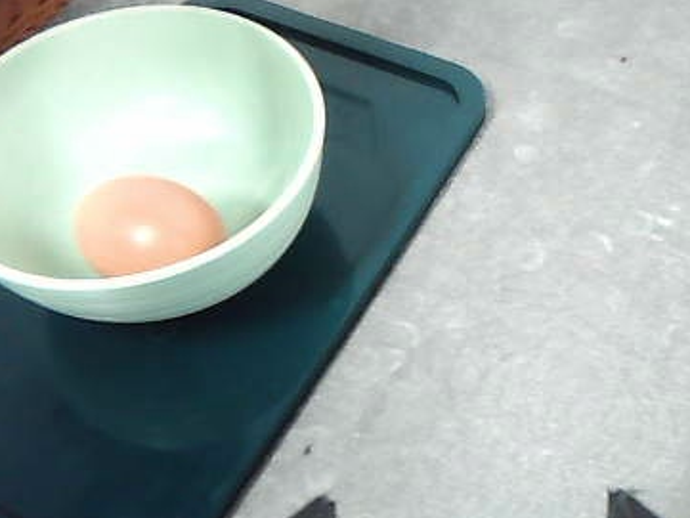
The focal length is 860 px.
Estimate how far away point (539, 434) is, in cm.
30.6
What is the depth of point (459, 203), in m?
0.363
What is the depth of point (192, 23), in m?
0.336
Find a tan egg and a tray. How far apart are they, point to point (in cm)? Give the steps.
Tan egg: pixel (148, 224), depth ≈ 30.3 cm
Tray: pixel (33, 453), depth ≈ 29.7 cm
Gap in the image plane ≈ 8.7 cm
Depth gap = 30.3 - 29.7 = 0.6 cm
Distance = √(gap in the image plane² + depth gap²) = √(8.7² + 0.6²) = 8.7 cm
